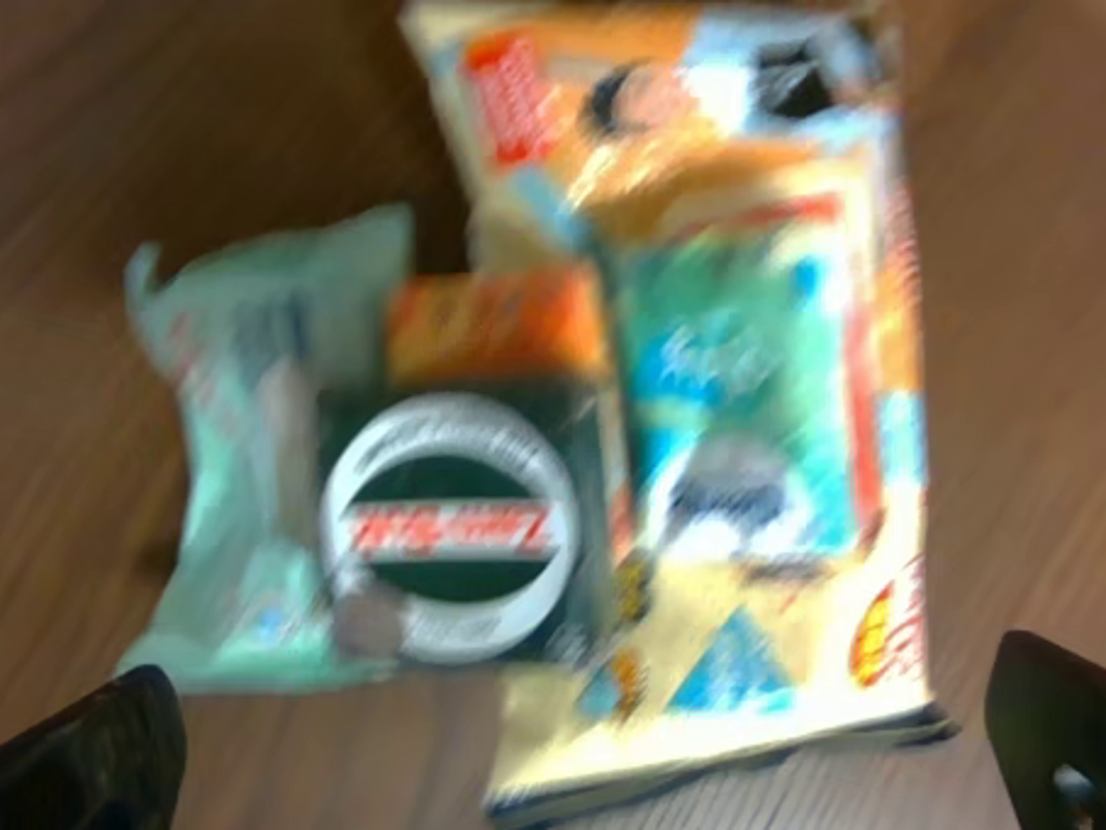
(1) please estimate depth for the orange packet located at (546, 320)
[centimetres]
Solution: 18.0
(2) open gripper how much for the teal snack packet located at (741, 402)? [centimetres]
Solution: 5.2
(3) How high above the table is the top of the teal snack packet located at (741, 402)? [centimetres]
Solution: 5.7
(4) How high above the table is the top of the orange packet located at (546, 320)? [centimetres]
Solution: 5.6
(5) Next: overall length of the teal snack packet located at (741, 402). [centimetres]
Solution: 7.8
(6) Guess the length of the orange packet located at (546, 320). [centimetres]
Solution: 5.2
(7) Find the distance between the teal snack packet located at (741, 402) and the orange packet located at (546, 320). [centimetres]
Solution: 5.0
